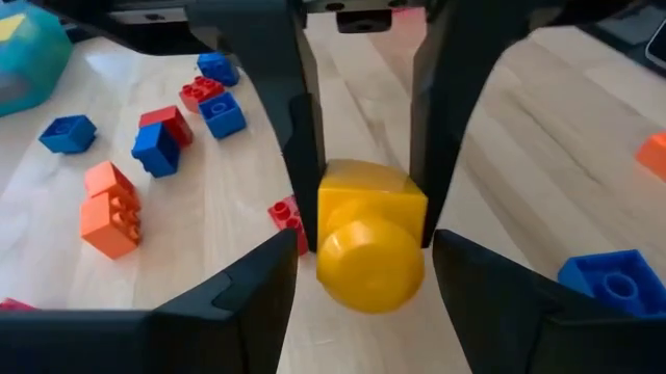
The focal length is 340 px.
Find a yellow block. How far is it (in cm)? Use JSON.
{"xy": [373, 201], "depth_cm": 9.3}
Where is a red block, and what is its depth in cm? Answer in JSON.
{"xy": [168, 114], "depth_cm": 28.4}
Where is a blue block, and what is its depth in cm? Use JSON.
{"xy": [68, 135], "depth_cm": 30.6}
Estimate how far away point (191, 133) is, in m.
0.311
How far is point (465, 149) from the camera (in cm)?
24.9
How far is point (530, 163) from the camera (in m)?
0.231
